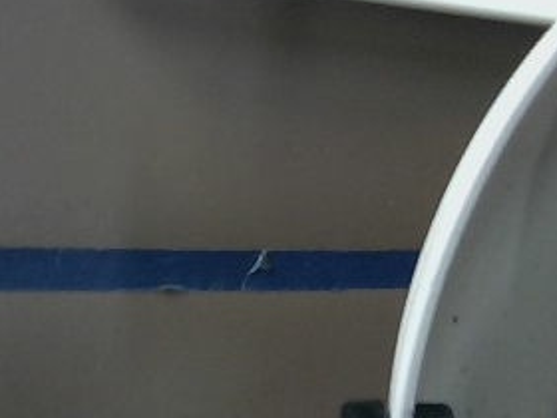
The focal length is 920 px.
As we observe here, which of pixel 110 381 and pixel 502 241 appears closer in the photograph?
pixel 502 241

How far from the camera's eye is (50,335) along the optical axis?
21.6 cm

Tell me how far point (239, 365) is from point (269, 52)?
7.6 cm

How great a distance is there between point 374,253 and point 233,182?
4.1cm

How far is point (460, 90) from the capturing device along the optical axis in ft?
0.75

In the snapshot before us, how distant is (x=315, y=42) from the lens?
0.717 ft

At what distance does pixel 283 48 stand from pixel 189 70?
0.075 ft

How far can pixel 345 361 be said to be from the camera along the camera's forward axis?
0.771 feet

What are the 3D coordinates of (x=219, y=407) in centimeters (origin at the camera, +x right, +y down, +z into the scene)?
(-1.4, 4.8, 22.9)

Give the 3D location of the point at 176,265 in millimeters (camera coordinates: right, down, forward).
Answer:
(-24, 13, 220)

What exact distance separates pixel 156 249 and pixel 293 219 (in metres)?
0.03

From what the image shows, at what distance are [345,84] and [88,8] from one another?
63mm

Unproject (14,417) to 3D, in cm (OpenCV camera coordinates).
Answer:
(-6.0, 4.7, 21.7)

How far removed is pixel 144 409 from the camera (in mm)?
225

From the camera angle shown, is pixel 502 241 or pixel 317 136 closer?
pixel 502 241

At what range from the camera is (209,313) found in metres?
0.22

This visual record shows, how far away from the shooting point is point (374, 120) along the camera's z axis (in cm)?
22.6

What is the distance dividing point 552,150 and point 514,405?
5.6cm

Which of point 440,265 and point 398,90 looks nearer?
point 440,265

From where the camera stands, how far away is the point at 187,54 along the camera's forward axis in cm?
21.2

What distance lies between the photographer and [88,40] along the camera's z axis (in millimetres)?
206
